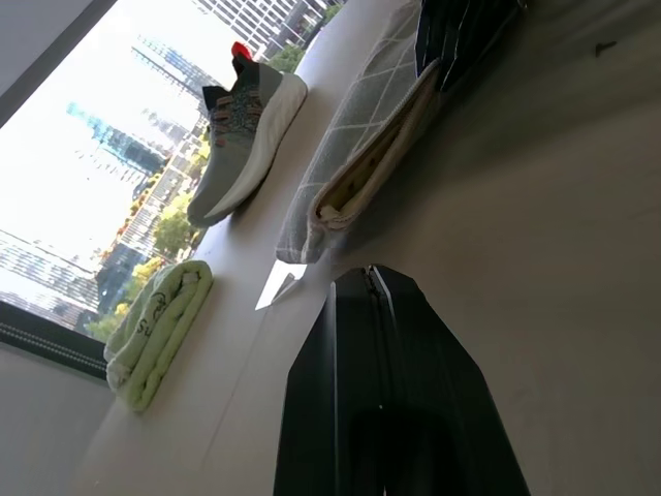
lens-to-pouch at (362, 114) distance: 22.1 centimeters
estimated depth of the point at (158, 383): 39.3 centimeters
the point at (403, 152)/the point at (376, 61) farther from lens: The point at (376, 61)
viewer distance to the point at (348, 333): 6.7 centimeters
